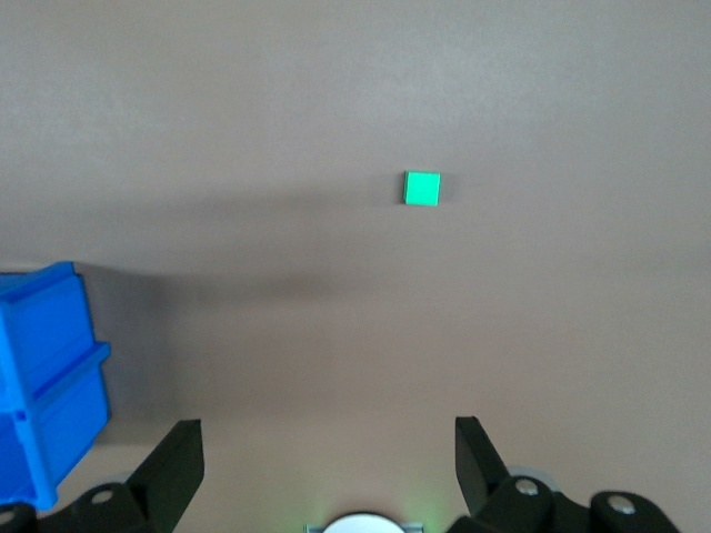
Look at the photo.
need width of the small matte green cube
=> 37 millimeters
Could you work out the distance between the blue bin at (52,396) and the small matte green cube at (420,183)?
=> 479 millimeters
